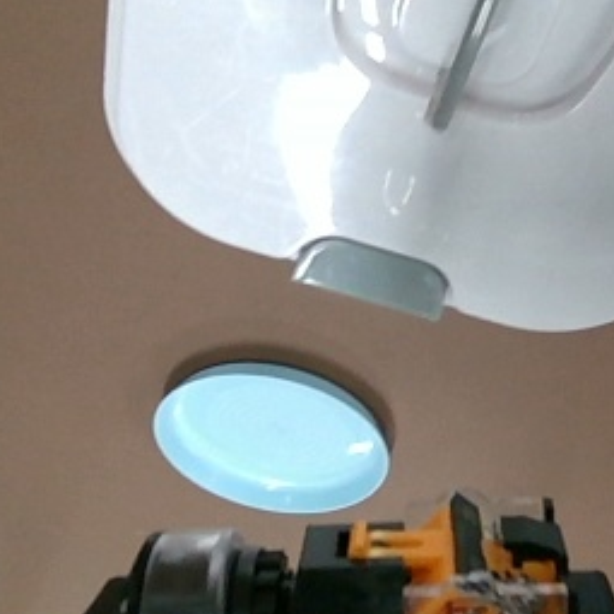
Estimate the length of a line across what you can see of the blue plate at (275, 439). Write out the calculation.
True span ≈ 18.1 cm
Edge pixels: (157, 438), (384, 438)
Apparent span = 384 - 157 = 227 px
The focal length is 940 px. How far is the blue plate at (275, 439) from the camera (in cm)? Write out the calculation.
Depth = focal length × true span / apparent span = 940 × 18.1 / 227 = 75.0 cm
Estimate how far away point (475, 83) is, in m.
0.32
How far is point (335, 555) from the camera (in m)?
0.15
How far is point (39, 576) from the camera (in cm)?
95.8
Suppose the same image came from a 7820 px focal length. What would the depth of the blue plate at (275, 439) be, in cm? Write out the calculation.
Depth = focal length × true span / apparent span = 7820 × 18.1 / 227 = 623.5 cm
